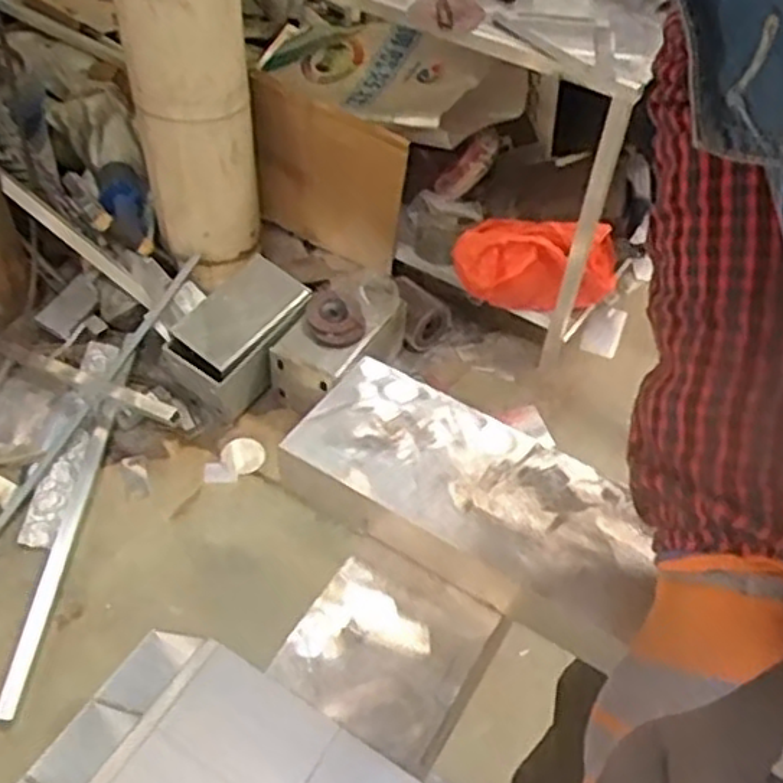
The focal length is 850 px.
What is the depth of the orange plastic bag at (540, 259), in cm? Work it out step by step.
Opposite edges: (452, 261), (616, 270)
Physical size ≈ 30.2 cm
Size in pixels = sqrt((616 - 452)^2 + (270 - 261)^2) = 164 px
Distance from the camera = focal length * physical size / size in pixels = 850 * 30.2 / 164 = 156.5 cm
